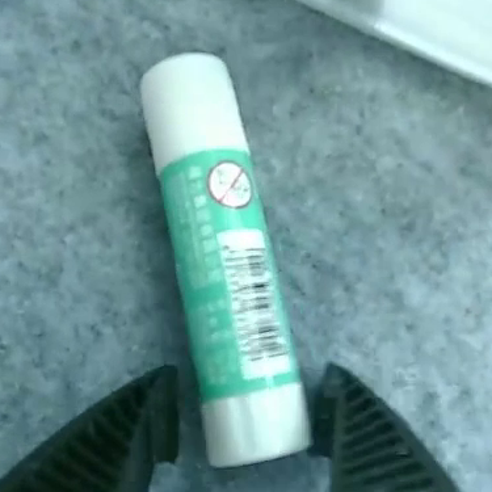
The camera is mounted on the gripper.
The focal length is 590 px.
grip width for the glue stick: 2.0 centimeters
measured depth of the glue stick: 11.6 centimeters
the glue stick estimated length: 8.5 centimeters
